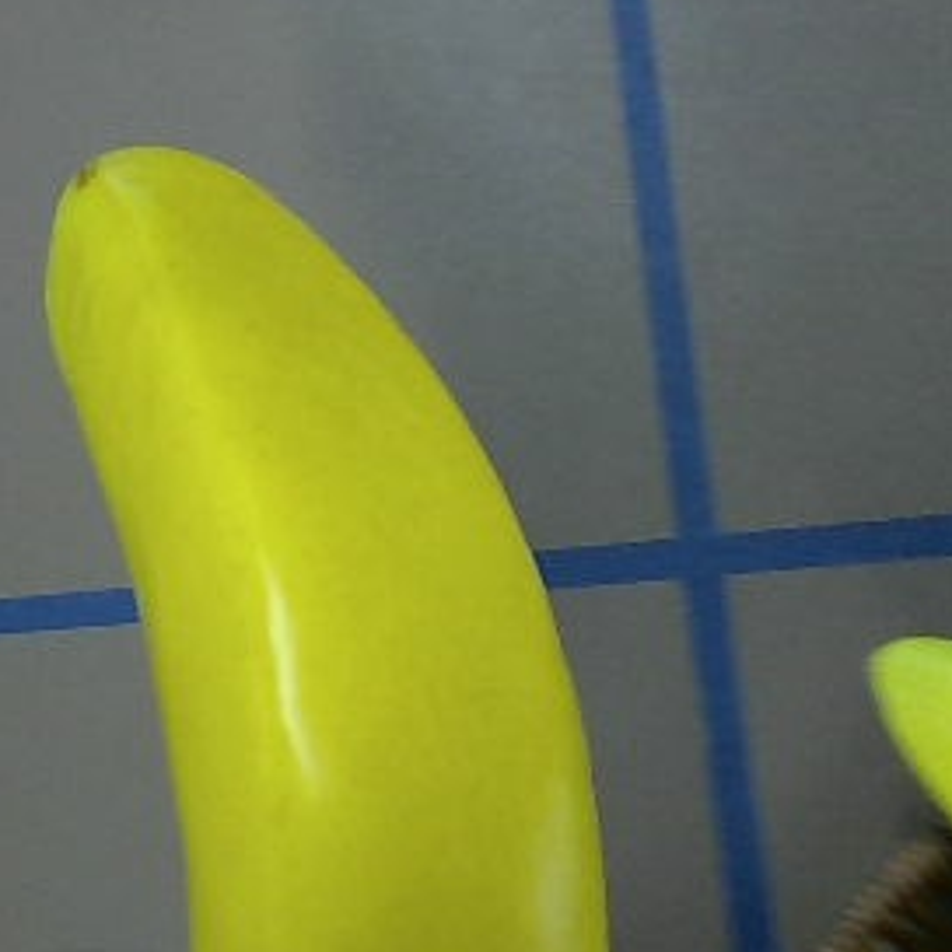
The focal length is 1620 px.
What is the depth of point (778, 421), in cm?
40.5
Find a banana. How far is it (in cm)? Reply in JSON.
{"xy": [351, 624], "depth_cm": 15.0}
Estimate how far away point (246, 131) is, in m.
0.469
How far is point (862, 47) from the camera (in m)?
0.423
